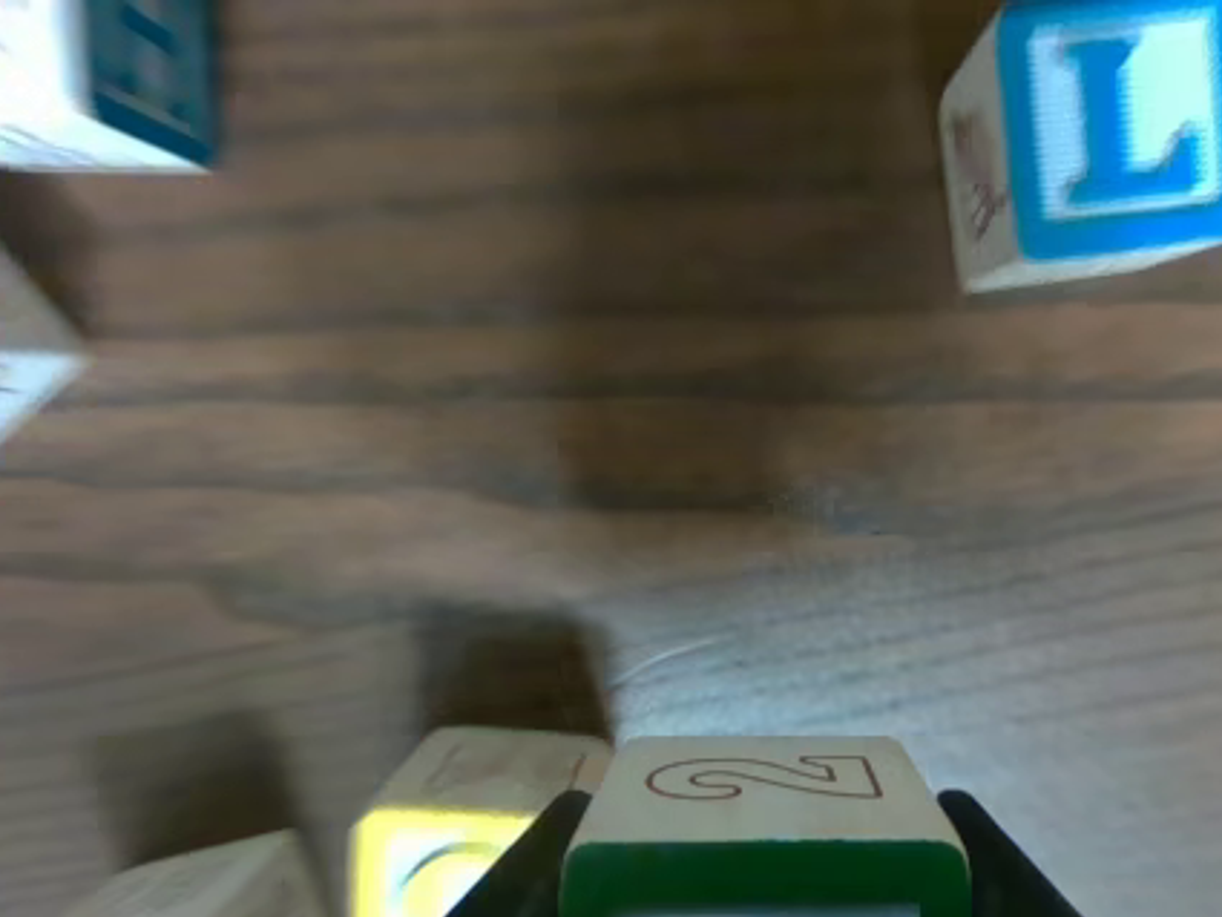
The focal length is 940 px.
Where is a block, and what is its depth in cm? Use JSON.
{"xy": [763, 904], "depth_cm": 7.2}
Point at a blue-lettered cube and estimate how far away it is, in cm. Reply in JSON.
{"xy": [30, 84], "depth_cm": 10.4}
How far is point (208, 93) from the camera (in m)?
0.133
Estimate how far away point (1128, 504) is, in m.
0.145
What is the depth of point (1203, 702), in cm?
14.9
